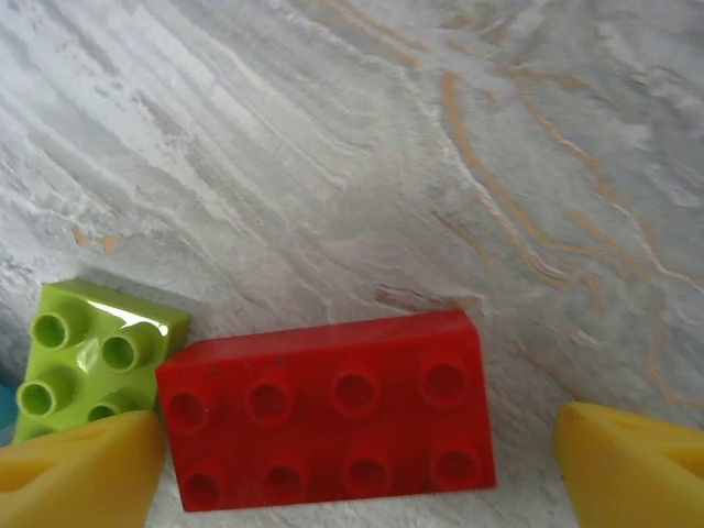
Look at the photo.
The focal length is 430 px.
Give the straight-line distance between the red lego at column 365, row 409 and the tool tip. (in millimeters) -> Approx. 16mm.
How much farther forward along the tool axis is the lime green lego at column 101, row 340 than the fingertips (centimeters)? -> Approx. 1.0cm.
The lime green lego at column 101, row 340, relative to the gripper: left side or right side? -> Left.
